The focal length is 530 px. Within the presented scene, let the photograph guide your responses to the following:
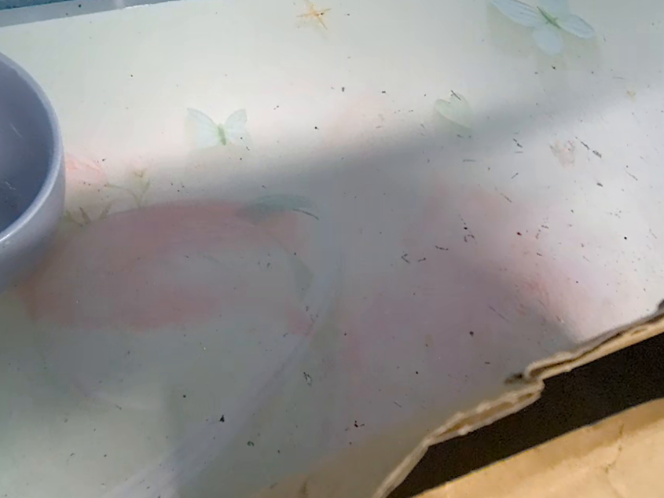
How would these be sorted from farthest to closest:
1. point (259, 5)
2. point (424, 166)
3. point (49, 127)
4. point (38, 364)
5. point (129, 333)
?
point (259, 5) > point (424, 166) > point (129, 333) > point (38, 364) > point (49, 127)

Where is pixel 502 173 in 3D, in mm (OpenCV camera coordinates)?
(135, -54, 430)

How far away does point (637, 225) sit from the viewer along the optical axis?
0.450 meters

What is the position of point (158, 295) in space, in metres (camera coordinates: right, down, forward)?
(-0.100, 0.026, 0.298)

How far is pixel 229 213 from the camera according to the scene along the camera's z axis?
1.106 ft

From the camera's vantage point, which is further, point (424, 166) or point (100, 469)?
point (424, 166)

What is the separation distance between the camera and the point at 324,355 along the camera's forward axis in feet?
1.024

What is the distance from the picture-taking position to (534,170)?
443 mm

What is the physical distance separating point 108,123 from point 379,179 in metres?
0.187

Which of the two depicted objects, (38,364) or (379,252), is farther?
(379,252)

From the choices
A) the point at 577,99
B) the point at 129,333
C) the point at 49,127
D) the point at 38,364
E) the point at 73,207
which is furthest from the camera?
the point at 577,99

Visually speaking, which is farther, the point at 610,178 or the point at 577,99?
the point at 577,99

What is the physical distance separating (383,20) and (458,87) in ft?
0.280

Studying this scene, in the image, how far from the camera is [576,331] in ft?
1.244

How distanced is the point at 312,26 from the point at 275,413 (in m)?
0.296

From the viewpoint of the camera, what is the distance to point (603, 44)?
0.562m

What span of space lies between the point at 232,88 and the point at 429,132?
15.6cm

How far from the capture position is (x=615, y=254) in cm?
42.7

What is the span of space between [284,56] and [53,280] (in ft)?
0.763

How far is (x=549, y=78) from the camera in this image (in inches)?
19.99

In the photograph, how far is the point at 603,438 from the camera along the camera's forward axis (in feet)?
0.412

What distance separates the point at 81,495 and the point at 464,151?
1.123 feet

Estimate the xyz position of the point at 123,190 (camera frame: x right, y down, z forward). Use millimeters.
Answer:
(-128, -32, 322)
